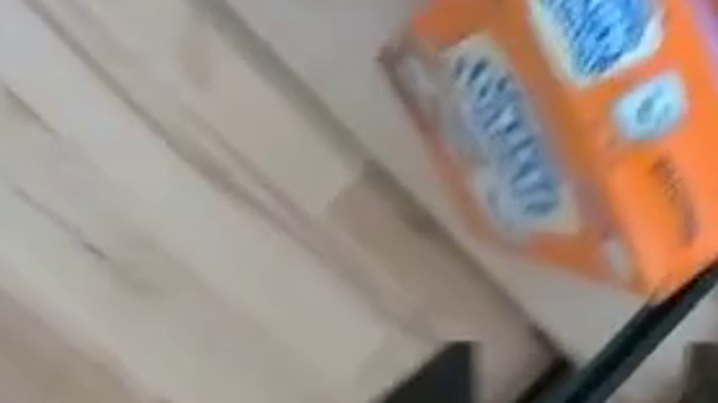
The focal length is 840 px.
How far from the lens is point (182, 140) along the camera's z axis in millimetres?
295

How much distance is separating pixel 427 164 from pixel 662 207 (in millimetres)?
137

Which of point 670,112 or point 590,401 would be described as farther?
point 590,401

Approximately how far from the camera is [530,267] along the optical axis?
11.73 inches

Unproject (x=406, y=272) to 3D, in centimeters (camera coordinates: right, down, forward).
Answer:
(1.8, 2.5, 29.8)

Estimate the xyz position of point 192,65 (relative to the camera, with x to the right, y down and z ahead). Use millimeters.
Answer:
(-54, -45, 294)

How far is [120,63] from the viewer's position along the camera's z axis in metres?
0.294

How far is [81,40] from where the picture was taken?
29.4 cm

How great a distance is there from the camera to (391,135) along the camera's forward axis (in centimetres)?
29.6

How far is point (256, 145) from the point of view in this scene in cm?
29.5

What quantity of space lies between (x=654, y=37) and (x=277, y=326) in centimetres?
17.8

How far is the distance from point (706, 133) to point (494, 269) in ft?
0.467

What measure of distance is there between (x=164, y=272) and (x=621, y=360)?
0.163 m

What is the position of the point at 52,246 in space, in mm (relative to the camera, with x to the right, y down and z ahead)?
(-99, 15, 295)

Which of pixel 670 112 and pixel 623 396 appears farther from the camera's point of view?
pixel 623 396

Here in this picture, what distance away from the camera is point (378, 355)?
0.298 m

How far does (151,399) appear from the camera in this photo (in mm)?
296

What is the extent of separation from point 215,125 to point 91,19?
0.169 feet

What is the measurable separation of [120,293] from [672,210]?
19.6 cm

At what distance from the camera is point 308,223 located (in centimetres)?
29.6
